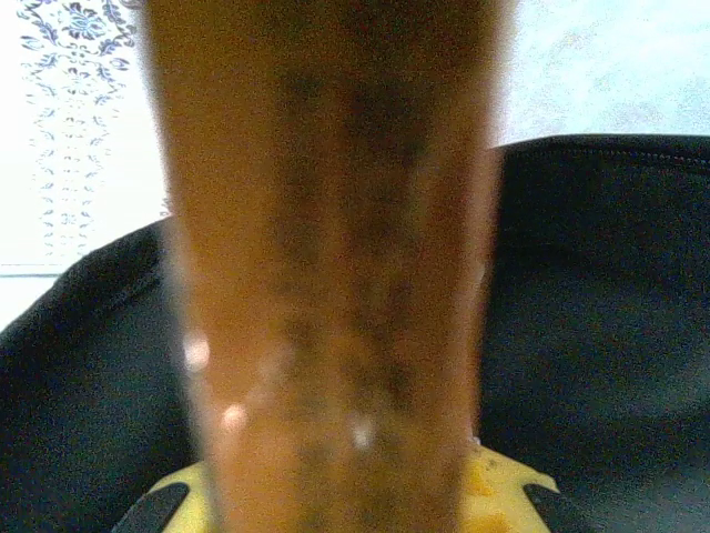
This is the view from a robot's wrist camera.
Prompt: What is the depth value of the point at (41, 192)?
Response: ~46.8 centimeters

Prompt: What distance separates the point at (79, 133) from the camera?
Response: ~39.8 centimeters

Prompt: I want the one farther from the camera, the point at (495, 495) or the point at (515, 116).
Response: the point at (515, 116)

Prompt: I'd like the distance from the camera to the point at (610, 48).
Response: ~20.9 centimeters

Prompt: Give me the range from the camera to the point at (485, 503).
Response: ~6.1 centimeters

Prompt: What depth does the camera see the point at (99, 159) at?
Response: ~43.7 centimeters

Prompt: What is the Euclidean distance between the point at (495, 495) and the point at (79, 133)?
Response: ~46.3 centimeters

